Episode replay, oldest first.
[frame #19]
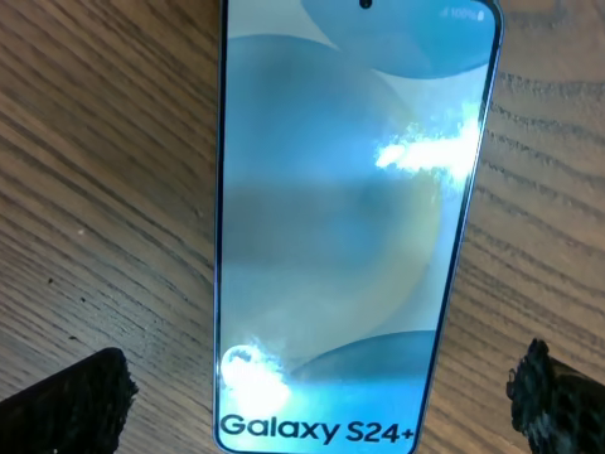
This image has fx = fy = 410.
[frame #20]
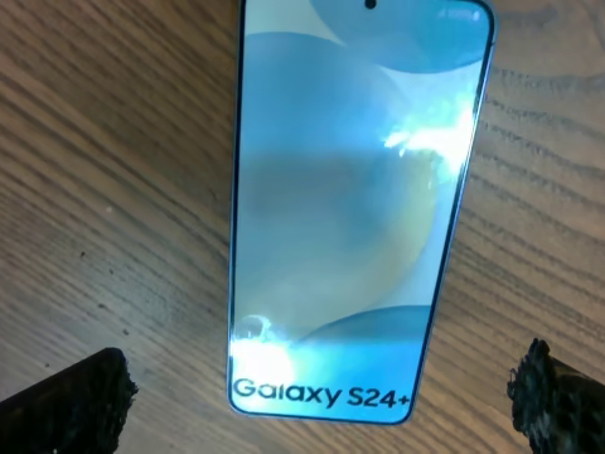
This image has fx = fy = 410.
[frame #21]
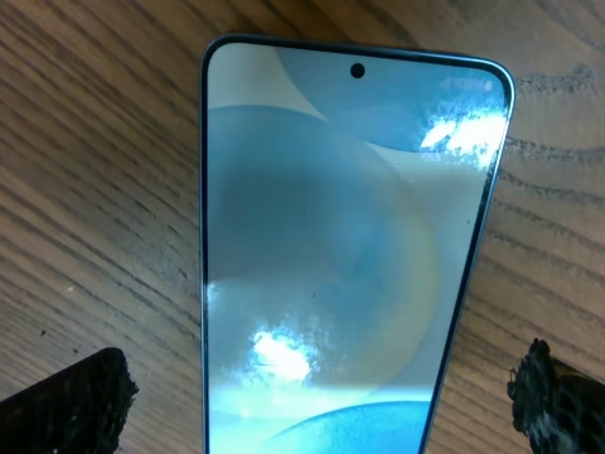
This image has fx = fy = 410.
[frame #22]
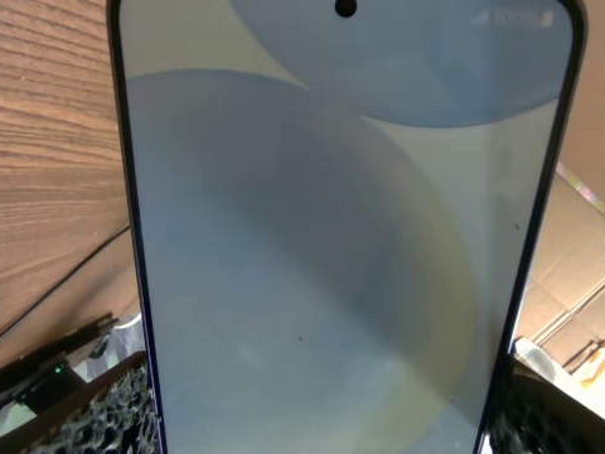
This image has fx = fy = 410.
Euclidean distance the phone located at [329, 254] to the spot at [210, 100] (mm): 34
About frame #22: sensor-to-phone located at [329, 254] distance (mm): 77
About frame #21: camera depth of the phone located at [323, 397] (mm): 129
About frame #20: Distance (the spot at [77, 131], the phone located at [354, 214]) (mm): 95
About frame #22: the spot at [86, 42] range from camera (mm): 250
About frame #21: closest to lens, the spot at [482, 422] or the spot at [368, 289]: spot at [368, 289]
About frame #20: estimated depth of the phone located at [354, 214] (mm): 135
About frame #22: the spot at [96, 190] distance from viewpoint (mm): 382
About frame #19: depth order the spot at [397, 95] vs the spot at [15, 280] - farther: spot at [15, 280]
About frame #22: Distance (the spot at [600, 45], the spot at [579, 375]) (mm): 815
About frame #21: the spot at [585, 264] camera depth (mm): 115
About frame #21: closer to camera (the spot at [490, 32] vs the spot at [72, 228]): spot at [490, 32]
